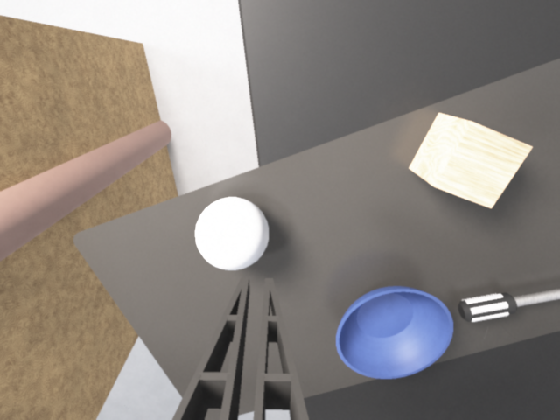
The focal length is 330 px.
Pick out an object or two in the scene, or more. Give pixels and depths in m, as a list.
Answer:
- ball (232, 234): 0.230 m
- screwdriver (500, 304): 0.302 m
- cube (468, 159): 0.218 m
- bowl (394, 332): 0.332 m

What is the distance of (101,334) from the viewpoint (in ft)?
2.065

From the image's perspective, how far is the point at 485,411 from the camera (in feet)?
1.271

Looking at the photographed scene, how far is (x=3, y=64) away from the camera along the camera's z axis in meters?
0.459

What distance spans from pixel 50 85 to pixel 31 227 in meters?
0.257

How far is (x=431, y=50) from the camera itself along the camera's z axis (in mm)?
234

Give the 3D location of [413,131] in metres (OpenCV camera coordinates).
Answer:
(0.104, -0.061, 0.257)

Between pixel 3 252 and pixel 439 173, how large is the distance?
0.497m

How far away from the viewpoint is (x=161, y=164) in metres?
1.017

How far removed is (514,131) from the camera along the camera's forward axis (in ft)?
0.846

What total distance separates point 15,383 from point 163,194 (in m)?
0.640

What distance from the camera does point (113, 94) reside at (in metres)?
0.759

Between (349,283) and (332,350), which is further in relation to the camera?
(332,350)

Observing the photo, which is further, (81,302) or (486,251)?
(81,302)

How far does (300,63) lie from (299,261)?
16.6 centimetres

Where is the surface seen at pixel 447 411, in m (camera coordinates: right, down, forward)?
(0.197, 0.237, 0.387)

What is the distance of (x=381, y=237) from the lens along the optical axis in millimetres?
293
